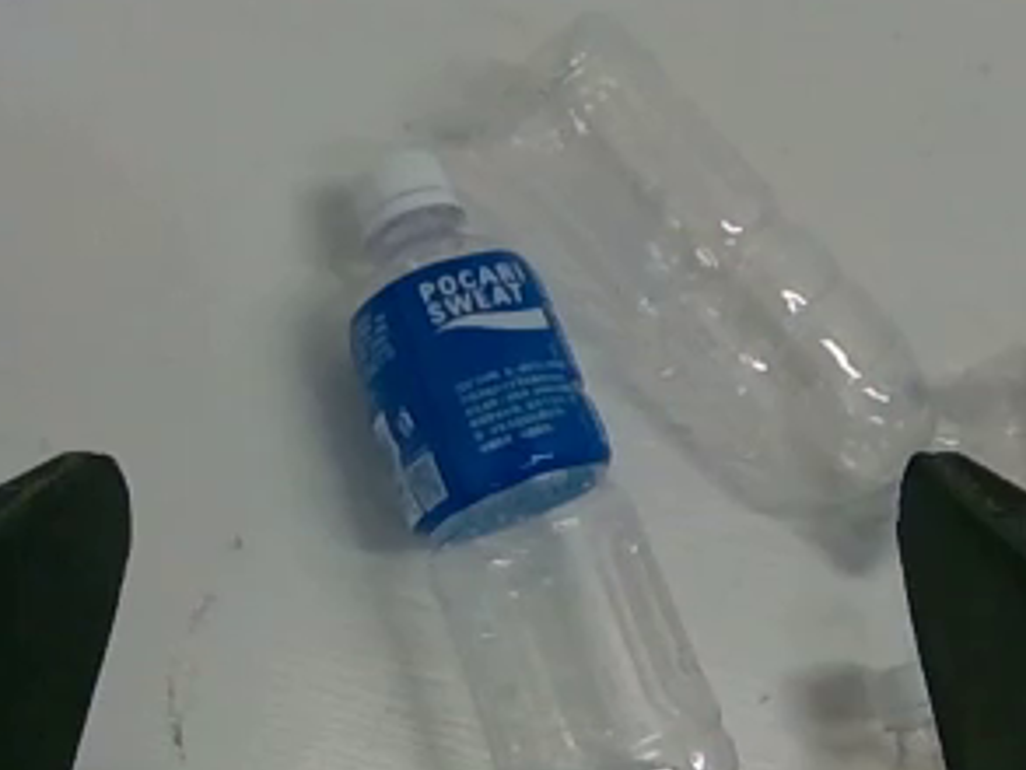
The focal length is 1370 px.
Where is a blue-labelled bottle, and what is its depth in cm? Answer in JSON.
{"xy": [597, 705], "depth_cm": 41.2}
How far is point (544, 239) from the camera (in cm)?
46.3
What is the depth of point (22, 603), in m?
0.122
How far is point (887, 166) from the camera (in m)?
0.528
